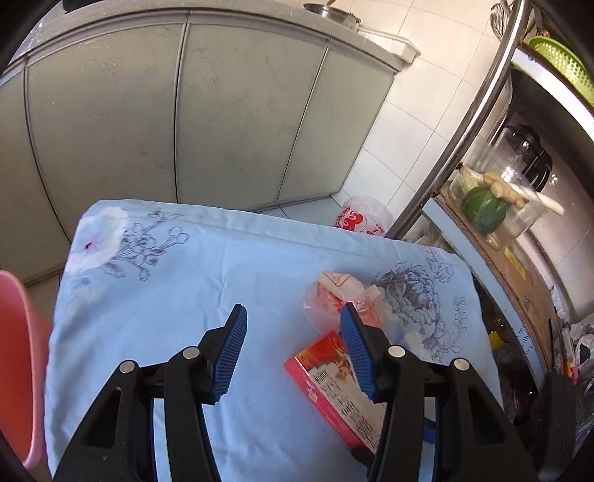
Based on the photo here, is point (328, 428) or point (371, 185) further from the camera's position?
point (371, 185)

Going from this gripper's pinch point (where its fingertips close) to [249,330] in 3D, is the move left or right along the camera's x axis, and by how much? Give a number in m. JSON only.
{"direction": "left", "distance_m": 0.036}

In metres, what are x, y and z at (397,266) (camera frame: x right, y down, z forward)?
(0.121, 0.018, 0.251)

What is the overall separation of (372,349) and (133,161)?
0.64 m

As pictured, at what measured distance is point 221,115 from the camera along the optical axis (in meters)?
0.51

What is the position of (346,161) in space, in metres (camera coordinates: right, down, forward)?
(0.231, -0.410, 0.967)

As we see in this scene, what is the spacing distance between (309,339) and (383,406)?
0.09 metres

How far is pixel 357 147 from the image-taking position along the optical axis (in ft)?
3.03

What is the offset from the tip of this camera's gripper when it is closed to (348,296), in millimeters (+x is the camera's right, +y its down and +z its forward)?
(41, 0, 41)

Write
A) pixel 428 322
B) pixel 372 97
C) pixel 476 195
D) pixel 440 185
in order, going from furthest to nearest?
pixel 372 97
pixel 440 185
pixel 476 195
pixel 428 322

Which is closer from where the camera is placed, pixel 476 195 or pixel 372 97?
pixel 476 195

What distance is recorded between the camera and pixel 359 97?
0.68m

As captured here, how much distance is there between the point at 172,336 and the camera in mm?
150

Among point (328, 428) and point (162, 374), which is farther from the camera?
point (328, 428)

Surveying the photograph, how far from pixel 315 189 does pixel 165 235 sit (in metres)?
0.90

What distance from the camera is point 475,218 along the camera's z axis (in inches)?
13.33

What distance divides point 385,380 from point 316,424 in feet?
0.38

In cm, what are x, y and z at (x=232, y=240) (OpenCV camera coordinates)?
(-5.8, -1.1, 20.9)

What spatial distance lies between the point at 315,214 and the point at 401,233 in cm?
61.1

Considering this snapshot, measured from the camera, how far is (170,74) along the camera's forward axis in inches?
13.30

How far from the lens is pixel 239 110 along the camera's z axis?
0.52 meters

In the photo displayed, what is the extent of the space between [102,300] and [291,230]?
0.20 meters

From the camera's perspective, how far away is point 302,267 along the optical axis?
219 millimetres

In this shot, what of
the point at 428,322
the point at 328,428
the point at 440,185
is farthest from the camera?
the point at 440,185

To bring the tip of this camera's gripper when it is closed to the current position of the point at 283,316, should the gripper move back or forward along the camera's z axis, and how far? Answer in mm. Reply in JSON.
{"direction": "forward", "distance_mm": 58}

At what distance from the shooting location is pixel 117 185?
46.1 cm

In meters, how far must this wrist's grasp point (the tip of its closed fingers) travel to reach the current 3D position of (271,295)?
0.07
